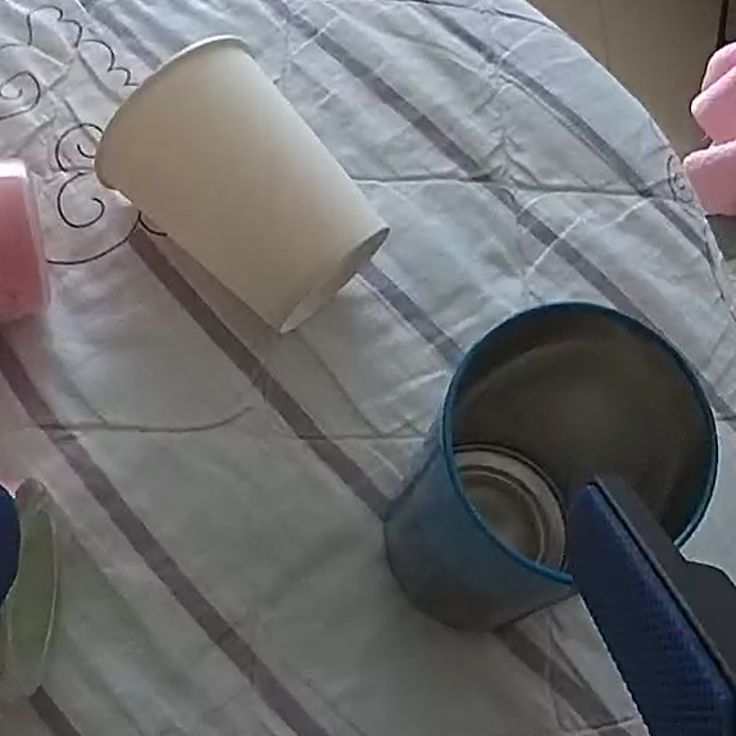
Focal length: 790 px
Which border of the frame, left or right, lies furthest from the white paper cup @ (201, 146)? right
To get the white paper cup more centred, should the arm rotate the camera a bit right? no
